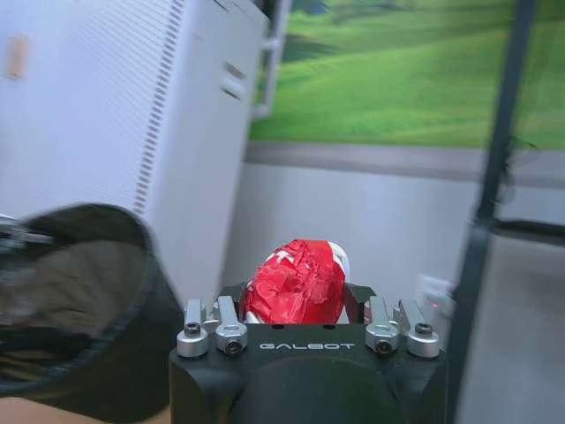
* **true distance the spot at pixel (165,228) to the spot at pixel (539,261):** 77.5cm.
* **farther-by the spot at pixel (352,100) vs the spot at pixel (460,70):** 15.9cm.
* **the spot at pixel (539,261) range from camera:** 70.1cm.
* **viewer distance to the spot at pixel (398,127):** 88.8cm.
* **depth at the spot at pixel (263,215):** 113.1cm.
